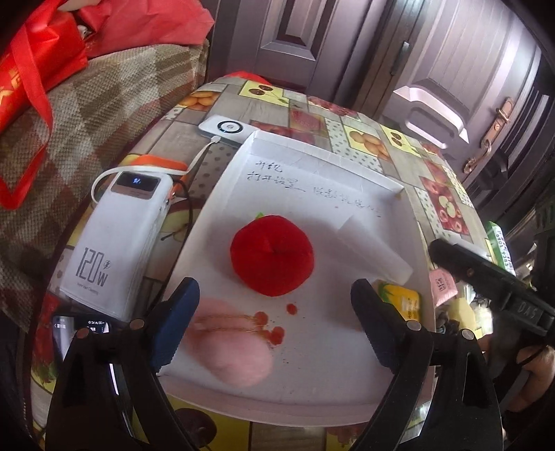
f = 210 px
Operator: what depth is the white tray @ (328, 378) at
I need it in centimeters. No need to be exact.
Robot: 15
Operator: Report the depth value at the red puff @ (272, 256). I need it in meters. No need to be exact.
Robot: 0.16
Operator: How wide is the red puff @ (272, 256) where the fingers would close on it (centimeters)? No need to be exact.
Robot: 7
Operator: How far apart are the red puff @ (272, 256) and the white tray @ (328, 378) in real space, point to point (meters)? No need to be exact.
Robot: 0.12
